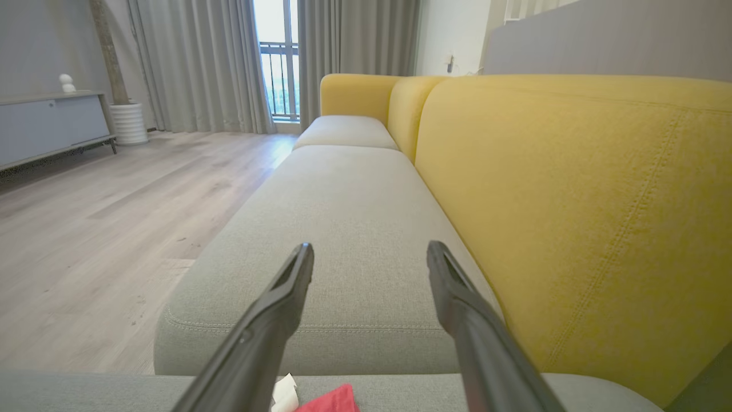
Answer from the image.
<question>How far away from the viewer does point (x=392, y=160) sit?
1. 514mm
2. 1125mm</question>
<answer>2</answer>
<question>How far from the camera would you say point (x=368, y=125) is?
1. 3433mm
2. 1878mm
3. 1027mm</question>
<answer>2</answer>
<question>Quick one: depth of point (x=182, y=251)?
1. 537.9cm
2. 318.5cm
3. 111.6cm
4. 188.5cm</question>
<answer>3</answer>
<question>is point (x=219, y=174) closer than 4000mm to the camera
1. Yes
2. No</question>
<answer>1</answer>
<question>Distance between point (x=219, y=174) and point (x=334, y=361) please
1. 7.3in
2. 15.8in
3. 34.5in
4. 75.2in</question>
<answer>4</answer>
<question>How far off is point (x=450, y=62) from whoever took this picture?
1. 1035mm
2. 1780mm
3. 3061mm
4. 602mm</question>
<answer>2</answer>
